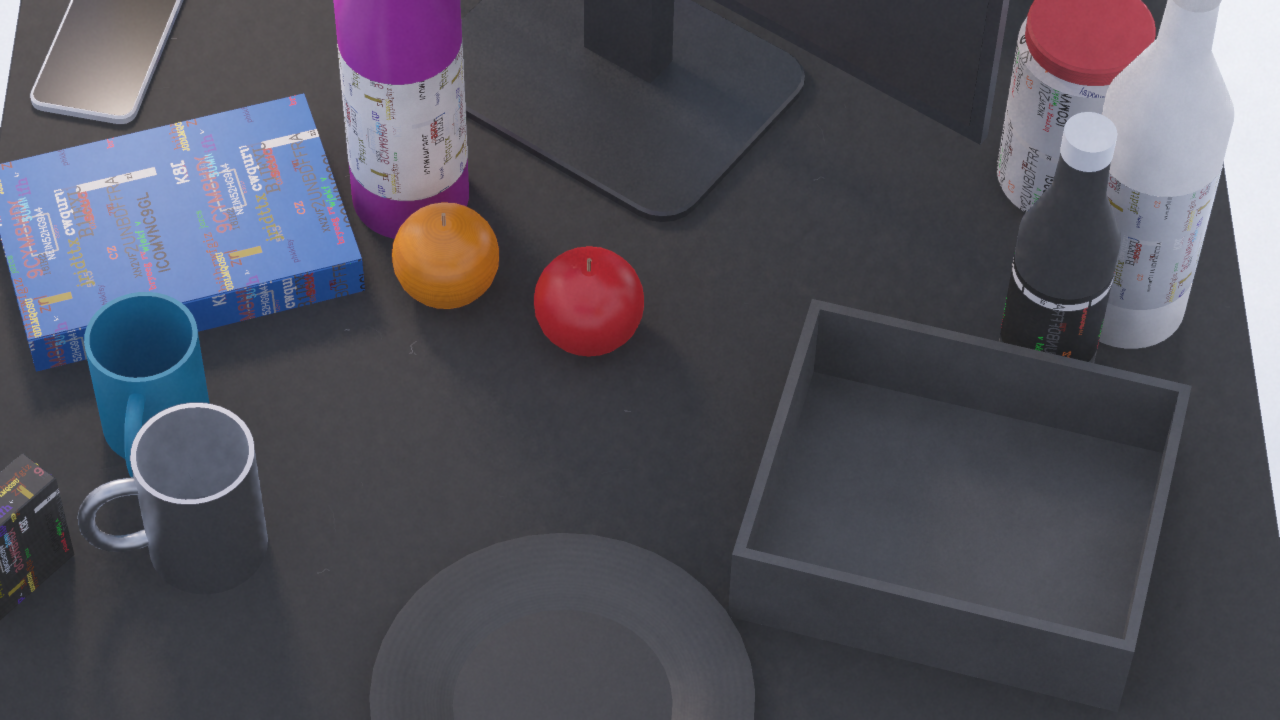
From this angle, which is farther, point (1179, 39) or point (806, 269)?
point (806, 269)

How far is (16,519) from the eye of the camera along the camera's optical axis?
177.3 cm

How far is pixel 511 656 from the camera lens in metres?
1.81

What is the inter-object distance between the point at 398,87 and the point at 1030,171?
41.0cm

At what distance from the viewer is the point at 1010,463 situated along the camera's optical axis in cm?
189.5

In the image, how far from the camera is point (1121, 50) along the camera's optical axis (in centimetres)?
190.1

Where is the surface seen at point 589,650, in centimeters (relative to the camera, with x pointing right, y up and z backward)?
(-2.9, -16.9, -181.0)

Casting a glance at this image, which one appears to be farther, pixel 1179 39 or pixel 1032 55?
pixel 1032 55

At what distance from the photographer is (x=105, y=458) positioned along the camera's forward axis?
6.203 feet

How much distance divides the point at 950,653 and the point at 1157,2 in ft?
1.84

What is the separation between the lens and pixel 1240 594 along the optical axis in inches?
72.63

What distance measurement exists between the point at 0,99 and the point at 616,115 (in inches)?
40.80

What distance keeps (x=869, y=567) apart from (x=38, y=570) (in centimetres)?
49.0

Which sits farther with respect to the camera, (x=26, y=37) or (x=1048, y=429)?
(x=26, y=37)

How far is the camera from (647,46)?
2037mm

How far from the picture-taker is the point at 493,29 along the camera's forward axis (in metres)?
2.09

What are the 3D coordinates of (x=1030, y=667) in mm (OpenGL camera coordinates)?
(224, -177, -1784)

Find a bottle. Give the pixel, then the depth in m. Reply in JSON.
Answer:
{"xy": [1067, 250], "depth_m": 1.802}
